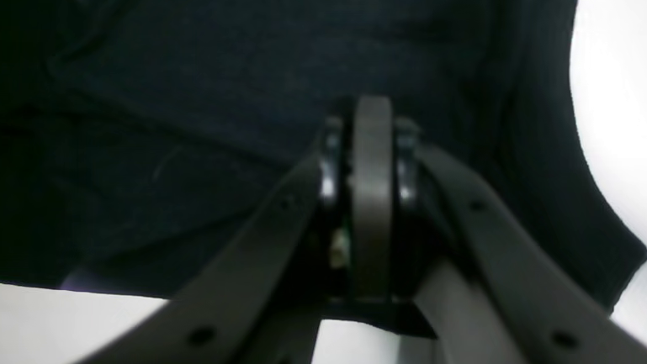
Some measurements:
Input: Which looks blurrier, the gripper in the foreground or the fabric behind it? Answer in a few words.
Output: The gripper in the foreground
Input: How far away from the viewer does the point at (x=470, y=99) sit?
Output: The point at (x=470, y=99) has a depth from the camera of 0.173 m.
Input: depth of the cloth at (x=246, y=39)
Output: From where the picture was taken, the cloth at (x=246, y=39) is about 0.211 m away.
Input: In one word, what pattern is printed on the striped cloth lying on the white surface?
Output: None; it's plain.
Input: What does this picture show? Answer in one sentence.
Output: A blurry gripper is held over a dark, wrinkled piece of fabric spread on a white surface.
